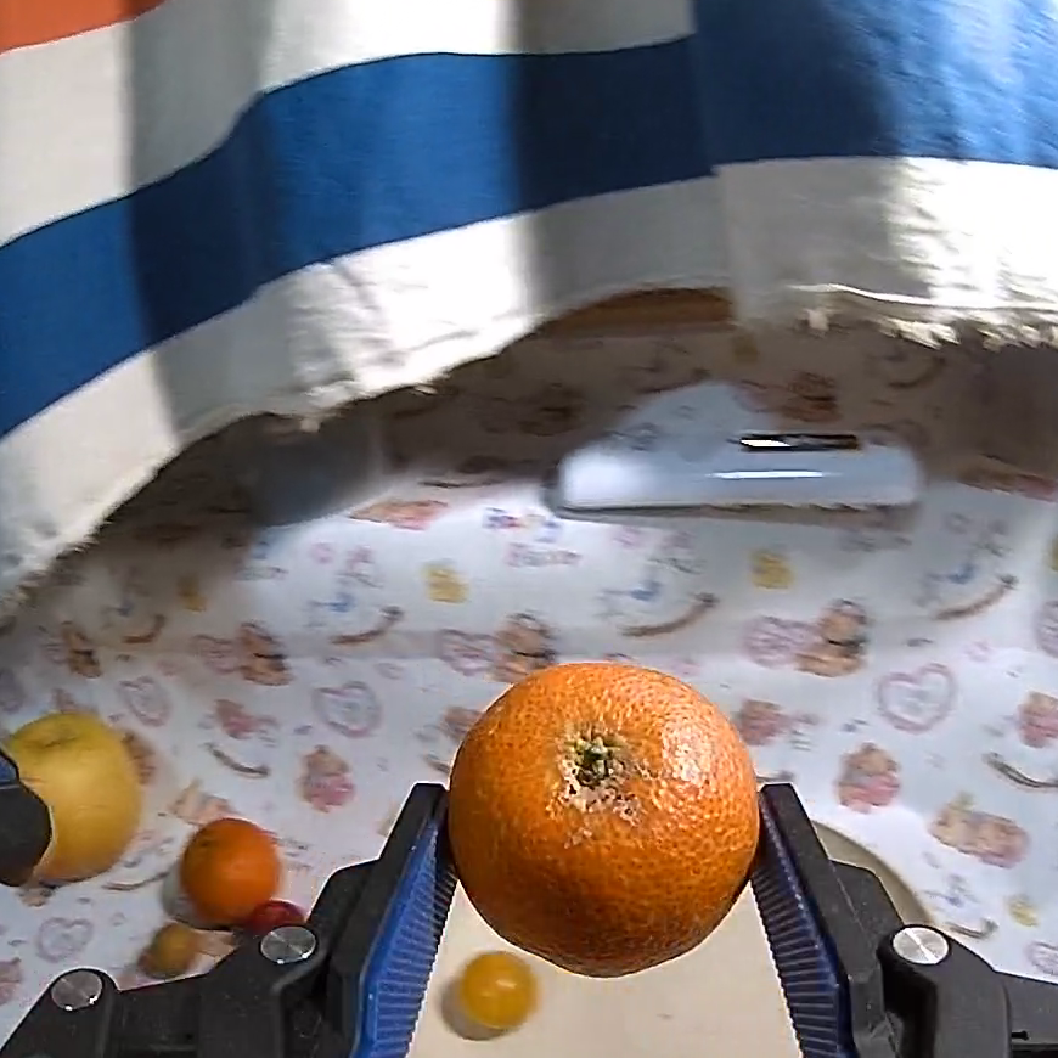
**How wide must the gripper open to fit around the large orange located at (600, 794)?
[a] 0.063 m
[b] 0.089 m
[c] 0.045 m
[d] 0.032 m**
c

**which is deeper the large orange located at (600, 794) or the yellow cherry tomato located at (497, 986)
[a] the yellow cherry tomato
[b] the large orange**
a

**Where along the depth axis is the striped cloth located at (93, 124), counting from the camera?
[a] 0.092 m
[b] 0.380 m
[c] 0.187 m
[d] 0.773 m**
c

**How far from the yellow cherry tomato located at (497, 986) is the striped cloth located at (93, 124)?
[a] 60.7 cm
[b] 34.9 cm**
b

